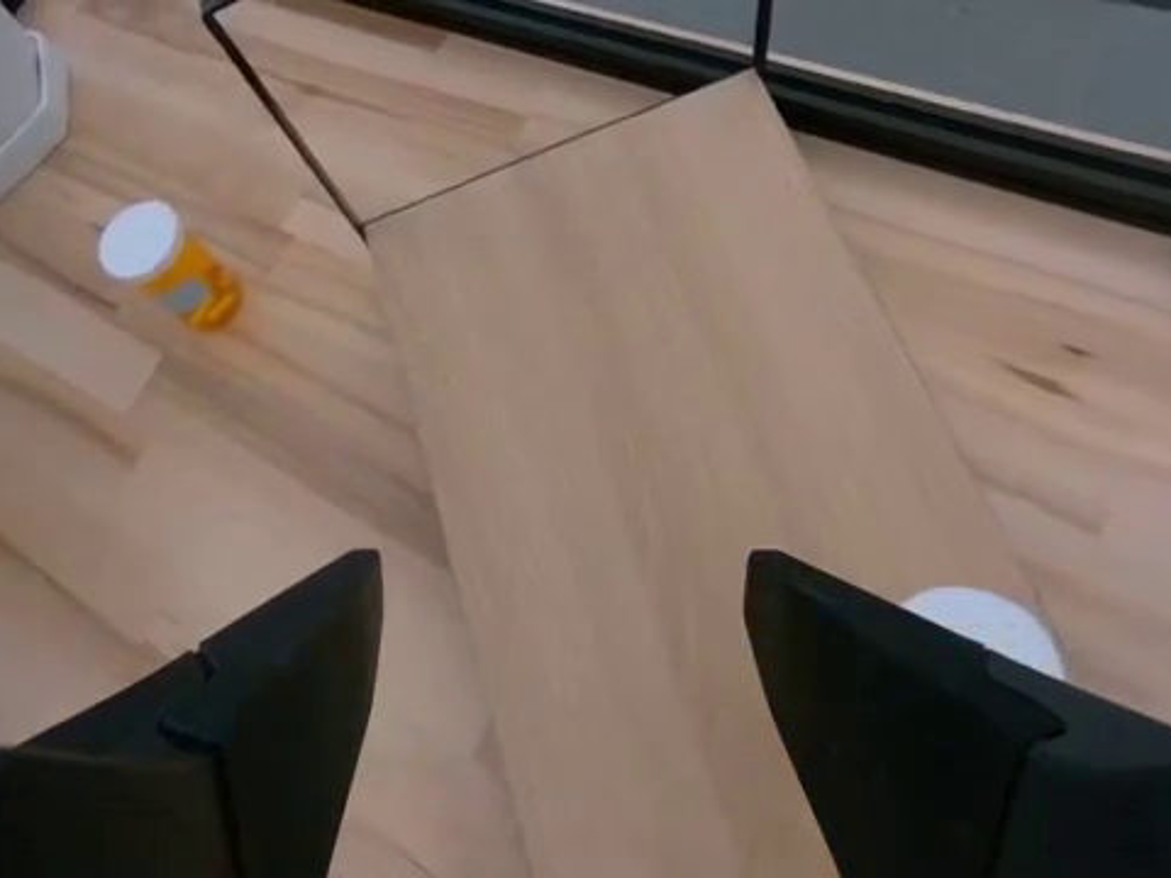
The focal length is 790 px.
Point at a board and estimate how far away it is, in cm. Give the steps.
Location: (681, 418)
Opposite edges: (465, 602), (936, 413)
Apparent size = √((936 − 465)² + (602 − 413)²) = 508 px
Physical size ≈ 19.3 cm
Distance from the camera = focal length × physical size / apparent size = 790 × 19.3 / 508 = 30.0 cm
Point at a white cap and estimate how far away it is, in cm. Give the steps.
Location: (145, 235)
Opposite edges: (108, 274), (172, 210)
Apparent size = √((172 − 108)² + (274 − 210)²) = 91 px
Physical size ≈ 4.5 cm
Distance from the camera = focal length × physical size / apparent size = 790 × 4.5 / 91 = 39.1 cm
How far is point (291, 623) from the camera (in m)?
0.080
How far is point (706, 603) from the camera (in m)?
0.292
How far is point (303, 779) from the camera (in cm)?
7.4
